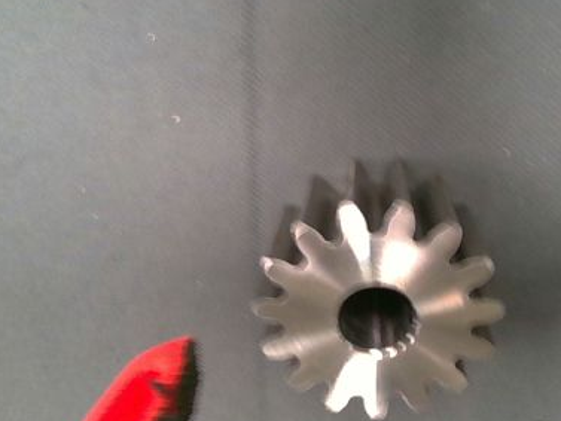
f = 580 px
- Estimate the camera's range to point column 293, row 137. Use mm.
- The depth is 139 millimeters.
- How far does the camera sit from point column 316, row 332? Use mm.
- Roughly 119 millimeters.
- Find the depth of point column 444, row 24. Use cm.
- I'd say 12.6 centimeters.
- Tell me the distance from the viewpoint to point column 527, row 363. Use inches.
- Estimated at 5.9 inches.
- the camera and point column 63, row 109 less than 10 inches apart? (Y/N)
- Y
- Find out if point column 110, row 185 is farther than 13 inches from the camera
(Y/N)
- N
